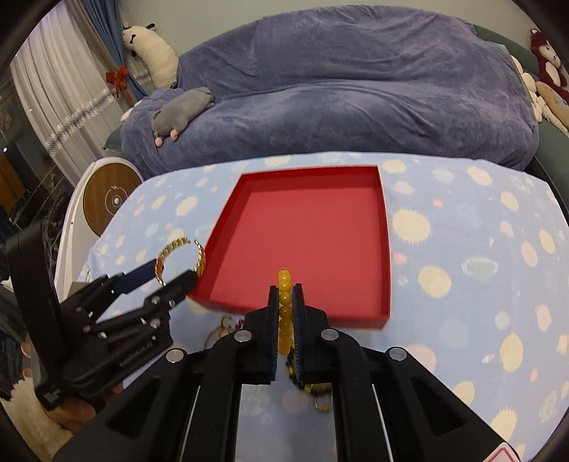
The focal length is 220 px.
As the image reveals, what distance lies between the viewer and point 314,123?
77.0 centimetres

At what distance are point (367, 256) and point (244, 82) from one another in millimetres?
1342

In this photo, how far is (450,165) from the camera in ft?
1.122

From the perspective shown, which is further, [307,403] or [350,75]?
[350,75]

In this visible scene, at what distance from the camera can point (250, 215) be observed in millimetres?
386

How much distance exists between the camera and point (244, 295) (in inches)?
11.64

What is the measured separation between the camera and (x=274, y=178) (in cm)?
39.2

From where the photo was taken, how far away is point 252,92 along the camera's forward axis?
1105 mm

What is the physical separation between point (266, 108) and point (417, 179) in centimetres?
77.9

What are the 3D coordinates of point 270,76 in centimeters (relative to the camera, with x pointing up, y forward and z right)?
(93.2, 100.8, -9.1)

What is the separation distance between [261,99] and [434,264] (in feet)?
3.630

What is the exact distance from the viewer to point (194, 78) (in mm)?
1171

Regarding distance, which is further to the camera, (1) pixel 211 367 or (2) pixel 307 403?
(2) pixel 307 403

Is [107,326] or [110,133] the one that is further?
[110,133]

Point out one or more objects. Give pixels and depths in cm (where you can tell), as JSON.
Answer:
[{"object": "yellow bead bracelet", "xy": [285, 281]}, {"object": "red tray", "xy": [228, 217], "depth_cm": 35.1}, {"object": "bangle", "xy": [201, 256]}]

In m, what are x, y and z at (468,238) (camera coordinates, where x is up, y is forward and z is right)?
(0.000, 0.246, 0.274)

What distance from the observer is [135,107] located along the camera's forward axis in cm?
101.2

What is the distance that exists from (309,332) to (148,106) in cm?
158.2
